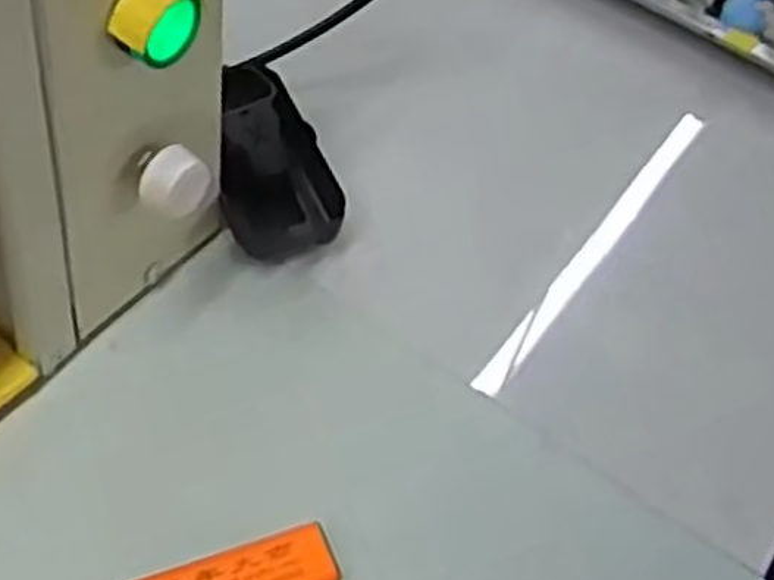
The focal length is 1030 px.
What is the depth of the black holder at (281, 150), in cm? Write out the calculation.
Opposite edges: (225, 69), (312, 252)
Physical span ~ 9.3 cm
Span in the image = sqrt((312 - 225)**2 + (252 - 69)**2) = 203 px
Depth = focal length * physical span / span in the image = 1030 * 9.3 / 203 = 47.2 cm
